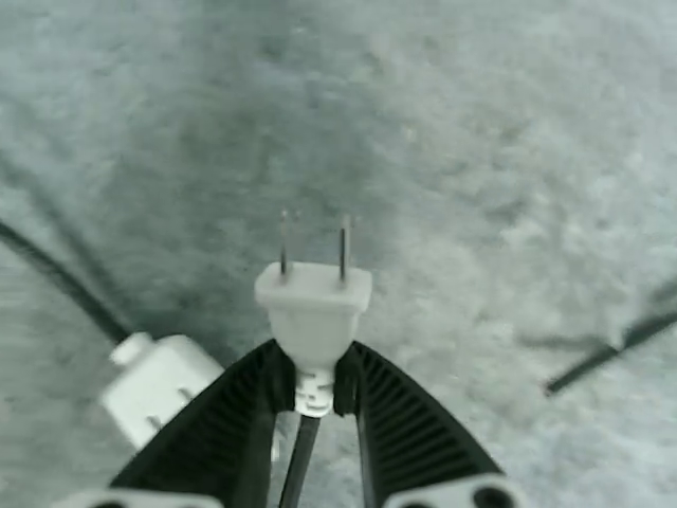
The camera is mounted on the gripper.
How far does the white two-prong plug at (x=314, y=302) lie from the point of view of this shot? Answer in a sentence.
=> The depth at the white two-prong plug at (x=314, y=302) is 96 mm.
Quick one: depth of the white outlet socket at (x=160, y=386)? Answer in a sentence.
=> From where the picture was taken, the white outlet socket at (x=160, y=386) is about 142 mm away.
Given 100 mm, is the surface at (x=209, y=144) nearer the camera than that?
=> no
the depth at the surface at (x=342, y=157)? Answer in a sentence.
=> The distance from the camera to the surface at (x=342, y=157) comes out to 169 mm.
